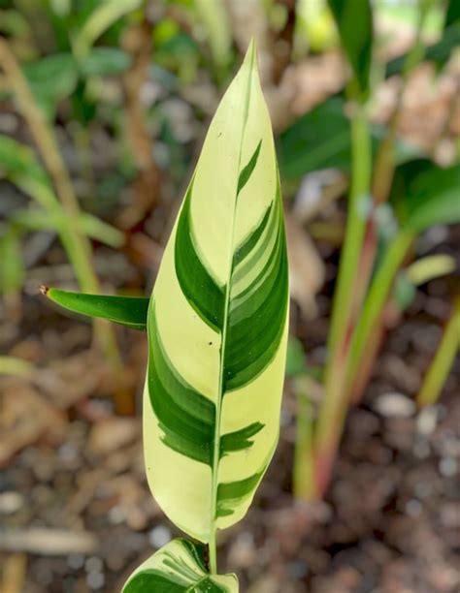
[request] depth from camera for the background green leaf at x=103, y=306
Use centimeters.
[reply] 42.9cm
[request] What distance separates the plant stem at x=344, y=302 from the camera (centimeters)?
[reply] 81.5cm
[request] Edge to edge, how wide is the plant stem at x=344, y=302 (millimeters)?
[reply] 15mm
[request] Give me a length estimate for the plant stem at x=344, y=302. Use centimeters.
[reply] 32.3cm
